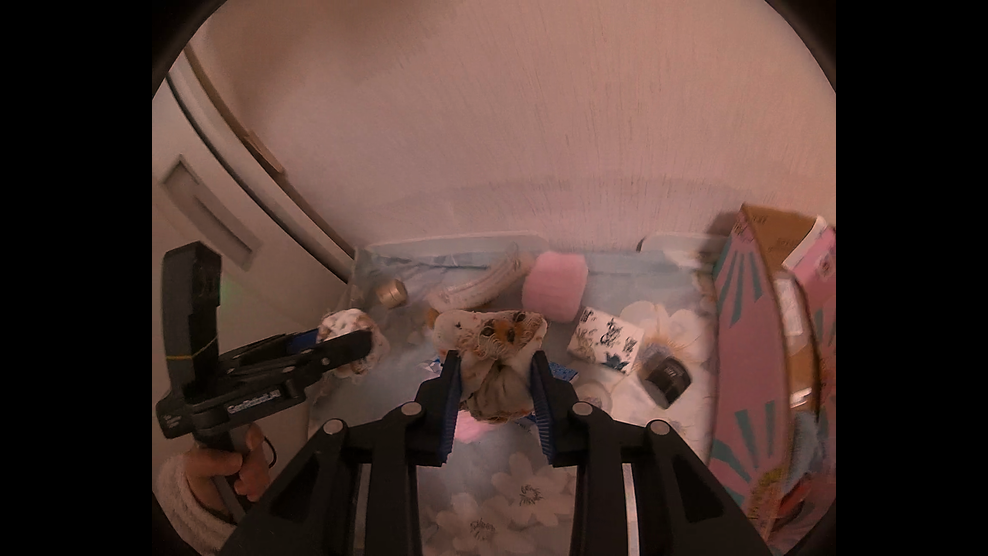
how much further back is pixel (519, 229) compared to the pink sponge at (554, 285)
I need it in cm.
3.7 cm
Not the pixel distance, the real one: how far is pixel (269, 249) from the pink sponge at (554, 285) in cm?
34.3 cm
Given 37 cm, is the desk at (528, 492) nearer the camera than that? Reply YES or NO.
YES
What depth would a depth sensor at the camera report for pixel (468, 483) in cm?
18.4 cm
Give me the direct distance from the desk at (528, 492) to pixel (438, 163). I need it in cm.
28.8 cm
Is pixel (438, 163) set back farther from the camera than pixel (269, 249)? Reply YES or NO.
NO
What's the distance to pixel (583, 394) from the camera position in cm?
19.8 cm
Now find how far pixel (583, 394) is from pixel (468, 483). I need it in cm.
12.7 cm
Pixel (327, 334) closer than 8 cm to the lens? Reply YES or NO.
NO
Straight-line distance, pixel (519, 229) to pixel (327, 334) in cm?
19.8 cm
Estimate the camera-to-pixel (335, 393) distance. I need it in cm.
27.4 cm
